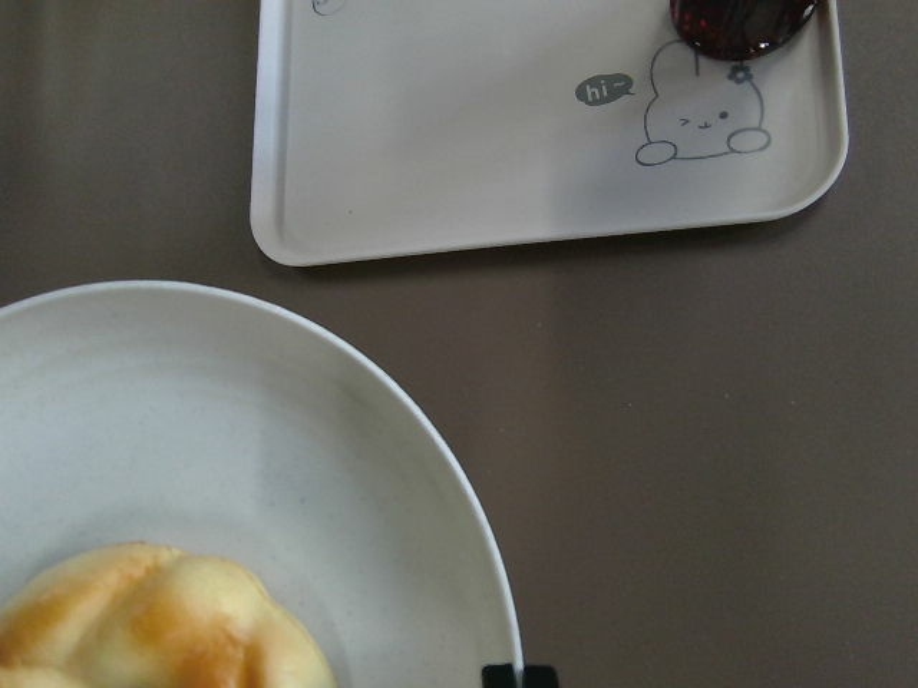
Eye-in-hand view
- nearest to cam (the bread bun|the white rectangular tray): bread bun
